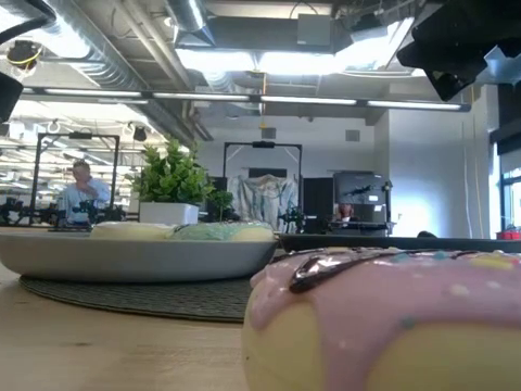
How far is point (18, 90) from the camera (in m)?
0.255
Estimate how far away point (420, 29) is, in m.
0.234
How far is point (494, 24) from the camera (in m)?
0.228
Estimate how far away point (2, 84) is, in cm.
24.5
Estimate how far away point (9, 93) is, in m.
0.249
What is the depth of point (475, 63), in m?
0.273
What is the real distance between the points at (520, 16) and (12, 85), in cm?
34.5
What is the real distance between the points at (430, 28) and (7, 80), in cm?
29.2
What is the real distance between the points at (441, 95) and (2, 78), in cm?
36.0
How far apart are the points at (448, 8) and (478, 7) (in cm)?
1.9
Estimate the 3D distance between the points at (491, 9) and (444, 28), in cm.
3.4
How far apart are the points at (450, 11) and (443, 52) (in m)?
0.038
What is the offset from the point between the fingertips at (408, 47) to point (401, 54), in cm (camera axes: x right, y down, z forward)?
-0.2, 0.1, 1.0
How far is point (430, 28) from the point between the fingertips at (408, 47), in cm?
1.8
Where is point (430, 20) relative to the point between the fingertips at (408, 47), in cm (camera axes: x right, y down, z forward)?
1.0, -1.2, -1.4
